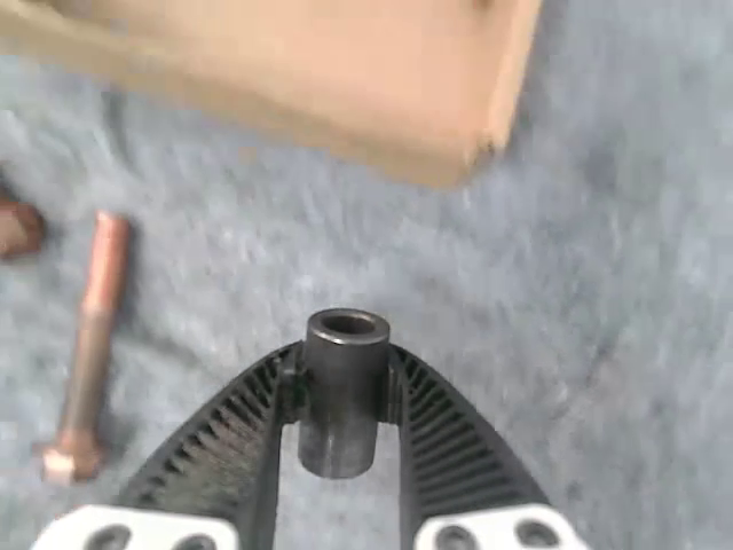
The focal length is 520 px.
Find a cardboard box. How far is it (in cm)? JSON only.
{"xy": [288, 80], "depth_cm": 17.4}
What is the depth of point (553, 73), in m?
0.17
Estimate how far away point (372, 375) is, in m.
0.12
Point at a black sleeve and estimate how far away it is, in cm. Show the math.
Position in the image: (341, 395)
Opposite edges: (339, 478), (349, 308)
Size in the image = √((349 − 339)² + (478 − 308)²) = 170 px
Real size ≈ 3.9 cm
Distance = focal length × real size ÷ size in the image = 520 × 3.9 ÷ 170 = 11.9 cm
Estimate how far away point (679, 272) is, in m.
0.17
